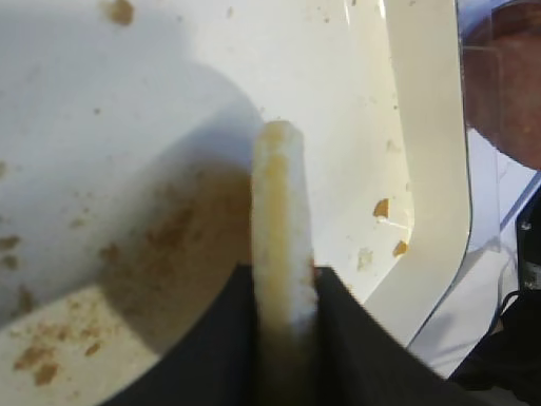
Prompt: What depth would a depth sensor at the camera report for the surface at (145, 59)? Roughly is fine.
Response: I'd say 0.13 m.

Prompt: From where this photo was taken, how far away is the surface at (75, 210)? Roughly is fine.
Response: Roughly 0.12 m.

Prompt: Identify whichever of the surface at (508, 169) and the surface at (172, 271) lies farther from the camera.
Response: The farther one is the surface at (508, 169).

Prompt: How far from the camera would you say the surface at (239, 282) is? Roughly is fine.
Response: 0.11 m.

